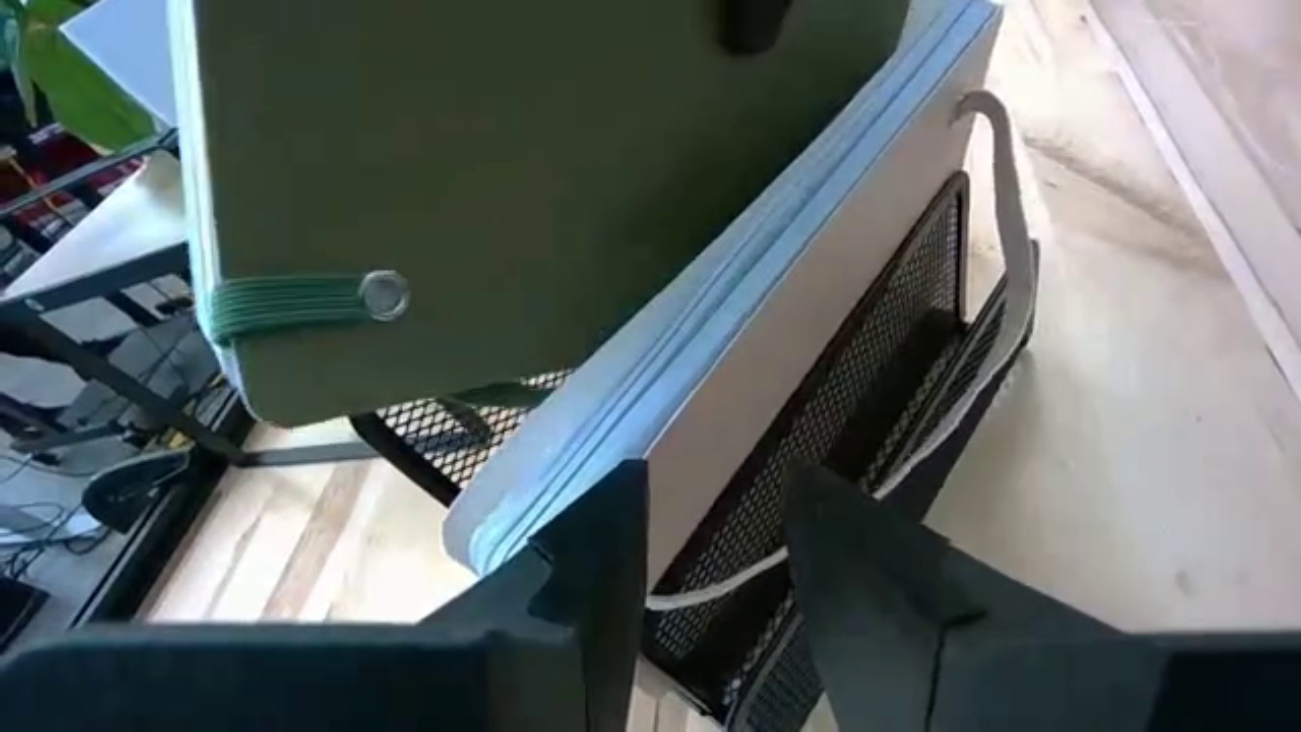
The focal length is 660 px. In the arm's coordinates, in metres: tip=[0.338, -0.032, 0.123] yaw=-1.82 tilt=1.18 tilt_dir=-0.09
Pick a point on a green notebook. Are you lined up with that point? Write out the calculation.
Green notebook: pixel (509, 151)
Spot straight below the gripper: (844, 724)
Gap right in the picture ≈ -0.020 m
Gap up in the picture ≈ 0.043 m
Picture right, in the arm's axes = (cos(yaw), sin(yaw)) = (cos(-1.82), sin(-1.82)) = (-0.247, -0.969)
Picture up, in the arm's axes = (-sin(yaw), cos(yaw)) = (0.969, -0.247)
Move = gap right * picture right + gap up * picture up = -0.020 * (-0.247, -0.969) + 0.043 * (0.969, -0.247) = (0.047, 0.009) m
Target = tip + move = (0.338, -0.032) + (0.047, 0.009) = (0.385, -0.023) m
Distance to move = sqrt(0.047^2 + 0.009^2) = 0.048 m
Lined up (within 0.02 m)? 0.048 >= 0.02, so no
